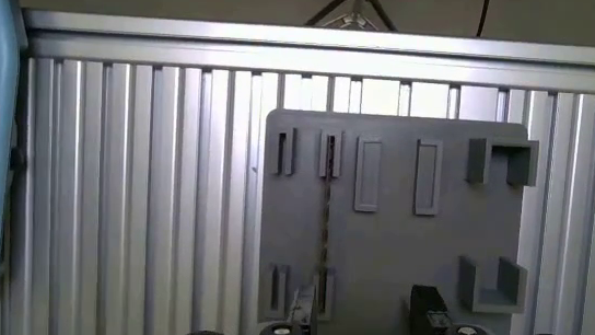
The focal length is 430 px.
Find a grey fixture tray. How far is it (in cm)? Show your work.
Position in the image: (428, 191)
Endpoints: (262, 241), (515, 255)
Apparent size = sqrt((515 - 262)^2 + (255 - 241)^2) = 253 px
Actual size ≈ 20.4 cm
Depth = focal length * actual size / apparent size = 430 * 20.4 / 253 = 34.7 cm
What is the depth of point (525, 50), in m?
0.342
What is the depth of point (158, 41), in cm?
34.4
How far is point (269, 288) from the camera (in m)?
0.327
